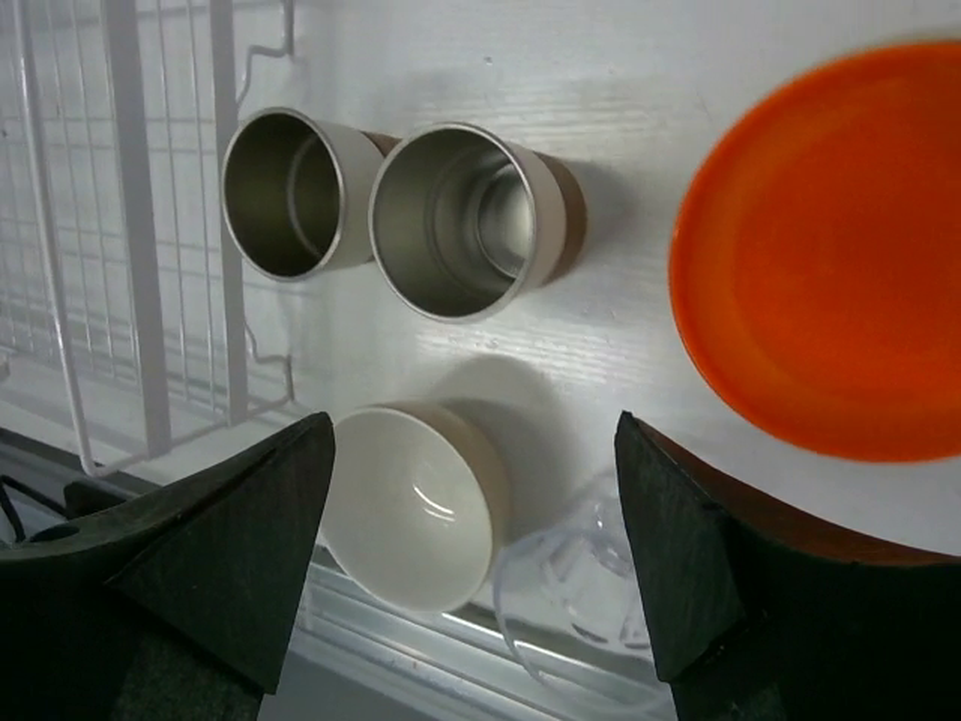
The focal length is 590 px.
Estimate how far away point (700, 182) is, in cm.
23.8
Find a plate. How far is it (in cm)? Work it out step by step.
Location: (816, 248)
Opposite edges: (815, 71), (815, 449)
Apparent span = 449 − 71 = 378 px
Actual span ≈ 14.6 cm
Distance from the camera = focal length × actual span ÷ apparent span = 590 × 14.6 ÷ 378 = 22.8 cm
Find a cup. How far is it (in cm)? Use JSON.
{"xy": [478, 218], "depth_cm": 31.3}
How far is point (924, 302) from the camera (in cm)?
22.7
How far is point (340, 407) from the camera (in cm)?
39.5
